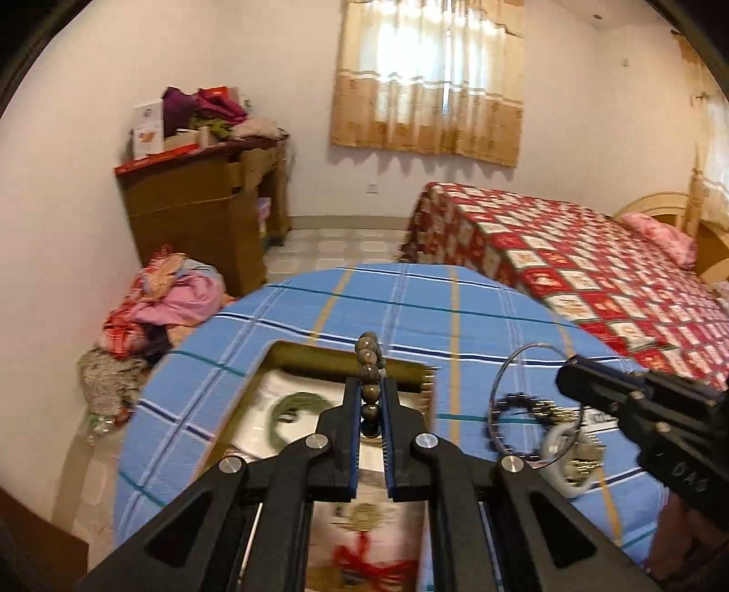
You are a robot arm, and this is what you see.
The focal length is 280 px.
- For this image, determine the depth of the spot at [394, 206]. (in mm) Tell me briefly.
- The spot at [394, 206] lies at roughly 2189 millimetres from the camera.
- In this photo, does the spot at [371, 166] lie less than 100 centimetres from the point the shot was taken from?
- no
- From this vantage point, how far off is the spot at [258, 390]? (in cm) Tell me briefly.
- The z-distance from the camera to the spot at [258, 390] is 23 centimetres.
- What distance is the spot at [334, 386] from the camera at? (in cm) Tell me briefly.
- The depth of the spot at [334, 386] is 26 centimetres.
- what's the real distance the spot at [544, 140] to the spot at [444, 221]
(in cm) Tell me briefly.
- The straight-line distance between the spot at [544, 140] and the spot at [444, 221] is 181 centimetres.
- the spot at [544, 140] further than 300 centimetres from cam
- no
